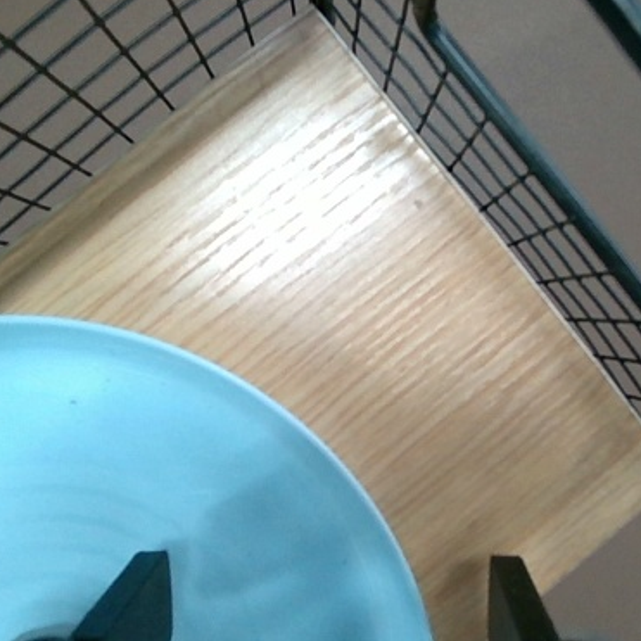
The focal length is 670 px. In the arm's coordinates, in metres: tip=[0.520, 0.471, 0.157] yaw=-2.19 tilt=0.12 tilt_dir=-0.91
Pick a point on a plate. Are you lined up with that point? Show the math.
Plate: pixel (7, 456)
Where the gripper would land: (335, 582)
Gap right in the picture ≈ -0.077 m
Gap up in the picture ≈ 0.032 m
Picture right, in the arm's axes = (cos(yaw), sin(yaw)) = (cos(-2.19), sin(-2.19)) = (-0.580, -0.814)
Picture up, in the arm's axes = (-sin(yaw), cos(yaw)) = (0.814, -0.580)
Move = gap right × picture right + gap up × picture up = -0.077 × (-0.580, -0.814) + 0.032 × (0.814, -0.580) = (0.071, 0.044) m
Goal = tip + move = (0.520, 0.471) + (0.071, 0.044) = (0.591, 0.515) m
Distance to move = √(0.071² + 0.044²) = 0.084 m
Lined up (within 0.02 m)? 0.084 ≥ 0.02, so no
